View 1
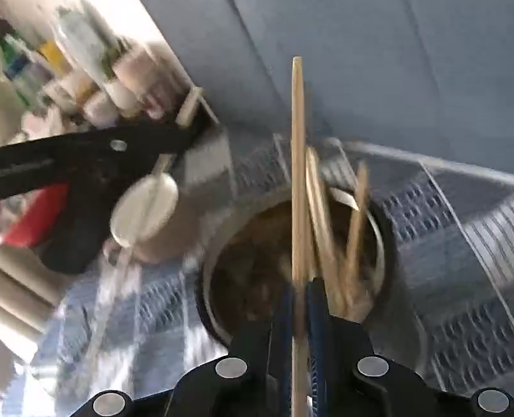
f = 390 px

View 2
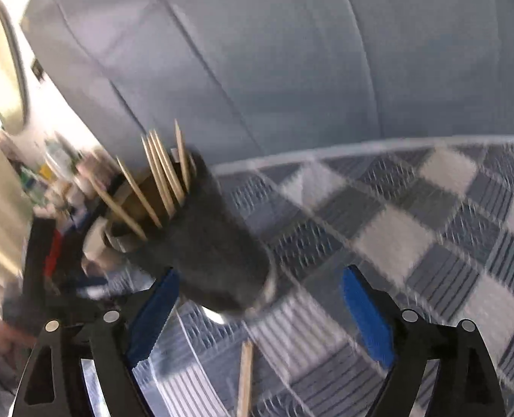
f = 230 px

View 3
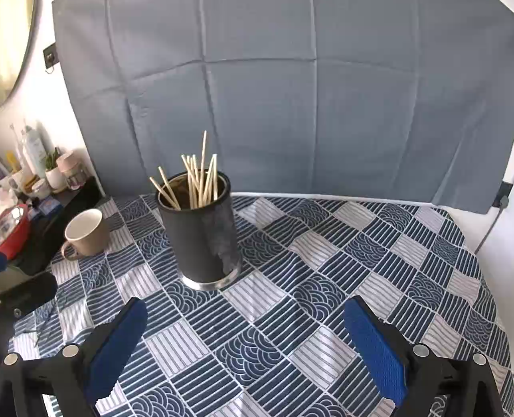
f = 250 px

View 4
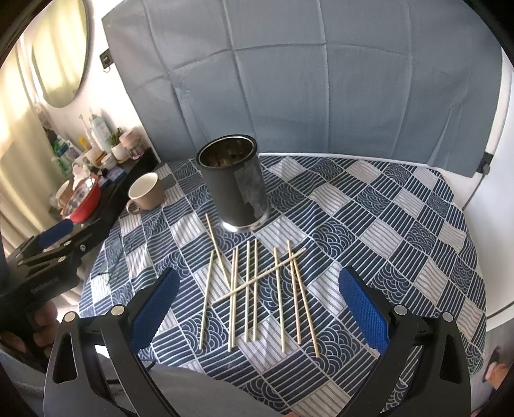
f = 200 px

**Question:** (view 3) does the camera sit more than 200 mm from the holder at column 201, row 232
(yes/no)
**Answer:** yes

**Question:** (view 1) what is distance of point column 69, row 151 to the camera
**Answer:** about 136 mm

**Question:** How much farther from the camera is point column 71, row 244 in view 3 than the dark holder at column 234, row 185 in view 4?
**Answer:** 82 mm

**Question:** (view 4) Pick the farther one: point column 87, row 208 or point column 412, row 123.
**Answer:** point column 87, row 208

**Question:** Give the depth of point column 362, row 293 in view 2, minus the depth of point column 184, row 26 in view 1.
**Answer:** -384 mm

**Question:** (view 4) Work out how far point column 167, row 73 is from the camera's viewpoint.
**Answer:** about 399 mm

